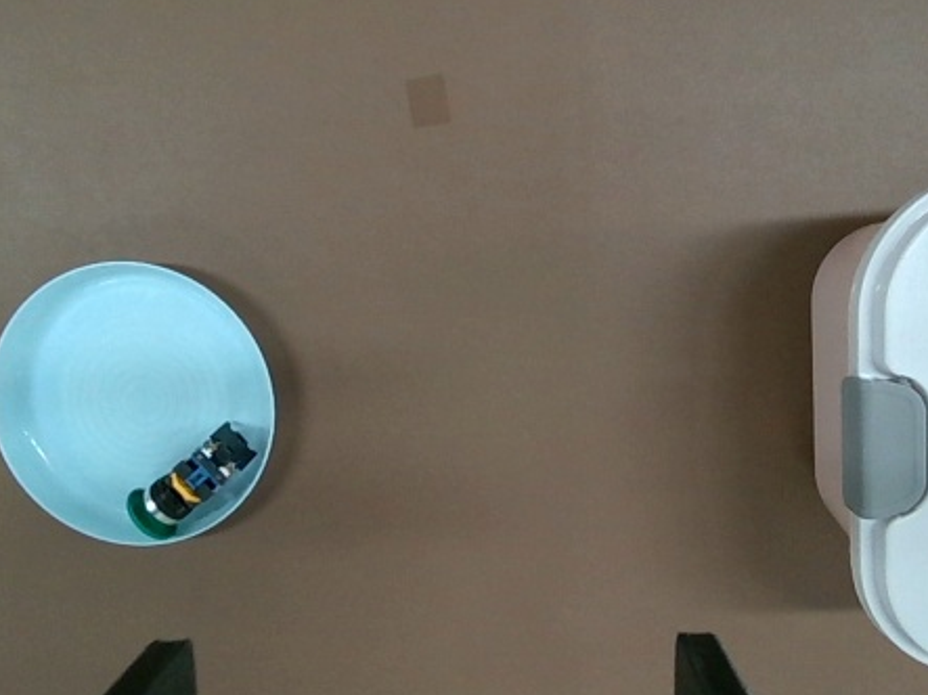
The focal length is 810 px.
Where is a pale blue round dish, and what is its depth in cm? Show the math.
Position in the image: (124, 361)
Endpoints: (133, 262), (133, 545)
Apparent size = 545 - 262 = 283 px
Physical size ≈ 18.4 cm
Distance from the camera = focal length * physical size / apparent size = 810 * 18.4 / 283 = 52.7 cm
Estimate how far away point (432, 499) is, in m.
0.535
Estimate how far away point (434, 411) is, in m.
0.527
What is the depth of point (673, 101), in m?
0.496
